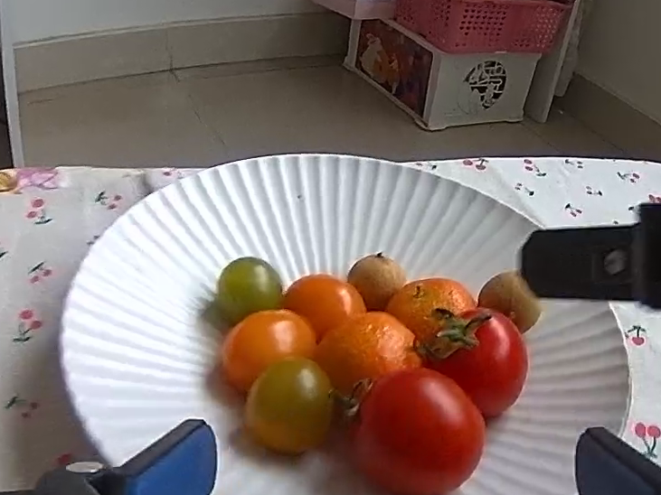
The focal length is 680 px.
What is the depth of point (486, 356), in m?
0.224
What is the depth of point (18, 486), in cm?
19.9
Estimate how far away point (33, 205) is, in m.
0.309
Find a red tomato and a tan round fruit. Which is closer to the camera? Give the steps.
Red tomato: pixel (419, 437), depth ≈ 19.3 cm
Tan round fruit: pixel (373, 275), depth ≈ 27.4 cm
Comparison: 19.3 < 27.4
Closer: red tomato
